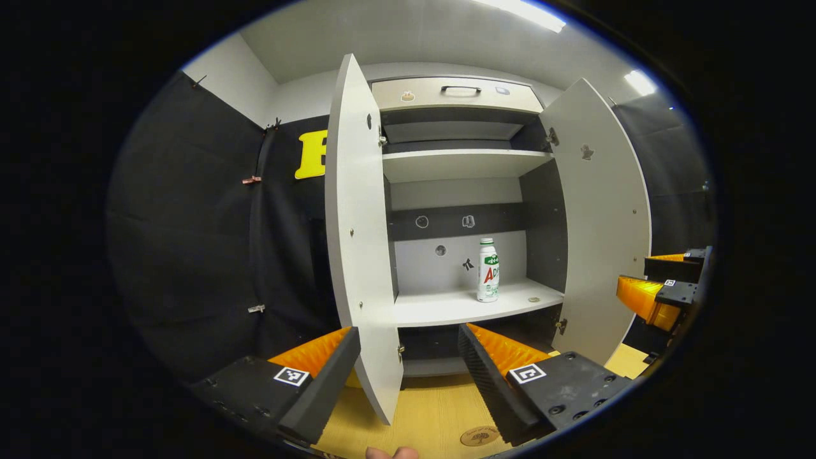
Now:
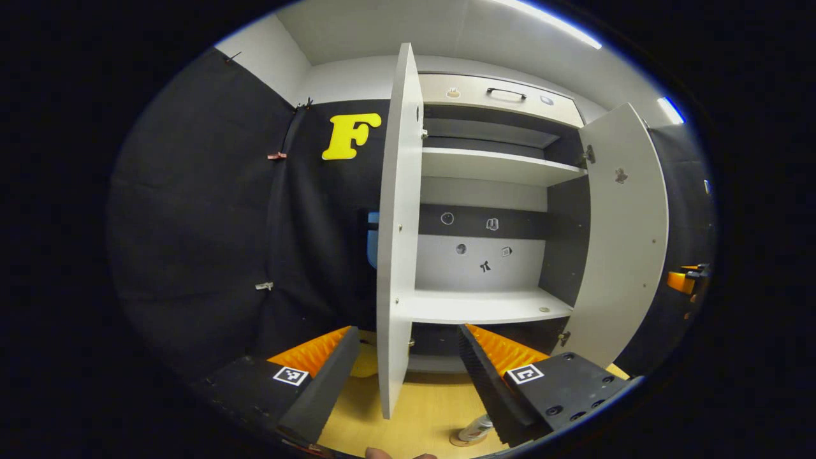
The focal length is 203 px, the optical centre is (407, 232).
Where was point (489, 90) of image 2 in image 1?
[444, 89]
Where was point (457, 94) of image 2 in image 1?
[411, 97]
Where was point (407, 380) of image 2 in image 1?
[406, 385]
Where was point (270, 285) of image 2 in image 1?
[262, 308]
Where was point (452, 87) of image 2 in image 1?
[407, 91]
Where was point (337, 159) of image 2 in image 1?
[309, 177]
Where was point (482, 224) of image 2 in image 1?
[458, 223]
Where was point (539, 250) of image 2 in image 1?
[521, 241]
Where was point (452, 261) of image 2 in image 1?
[433, 264]
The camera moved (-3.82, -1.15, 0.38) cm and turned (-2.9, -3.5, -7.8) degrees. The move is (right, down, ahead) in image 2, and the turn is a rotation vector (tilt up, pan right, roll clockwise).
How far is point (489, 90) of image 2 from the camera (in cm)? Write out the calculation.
In image 1: (444, 89)
Lens distortion: too large to triangulate
Estimated depth ~ 39.0 cm
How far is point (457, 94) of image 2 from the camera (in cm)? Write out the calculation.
In image 1: (411, 97)
Lens distortion: too large to triangulate
Estimated depth ~ 40.9 cm
